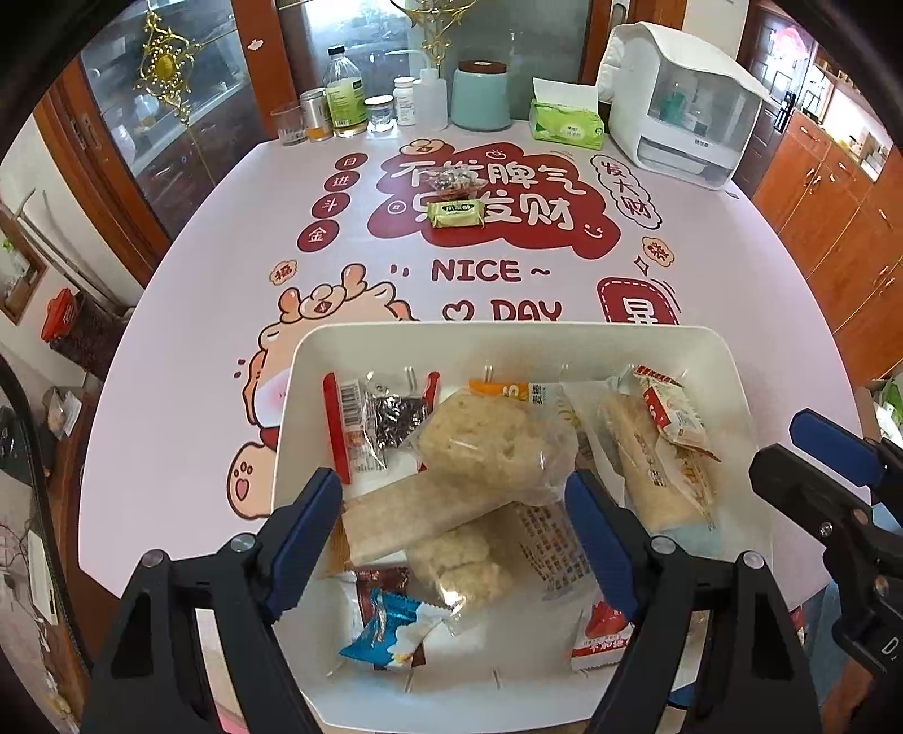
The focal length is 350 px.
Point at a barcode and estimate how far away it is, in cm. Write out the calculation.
Position in the image: (349, 390)
Endpoints: (349, 382), (352, 427)
Size in the image = √((352 - 349)² + (427 - 382)²) = 45 px
Real size ≈ 3.4 cm
Distance from the camera = focal length · real size / size in the image = 350 · 3.4 / 45 = 26.4 cm
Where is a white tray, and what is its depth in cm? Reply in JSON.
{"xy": [503, 676], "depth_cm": 17.7}
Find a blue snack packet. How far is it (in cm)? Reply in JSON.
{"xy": [399, 623], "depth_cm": 16.7}
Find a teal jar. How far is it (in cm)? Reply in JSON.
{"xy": [472, 113], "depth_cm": 47.9}
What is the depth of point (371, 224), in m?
0.383
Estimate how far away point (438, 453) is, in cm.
20.4
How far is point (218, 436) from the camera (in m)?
0.268
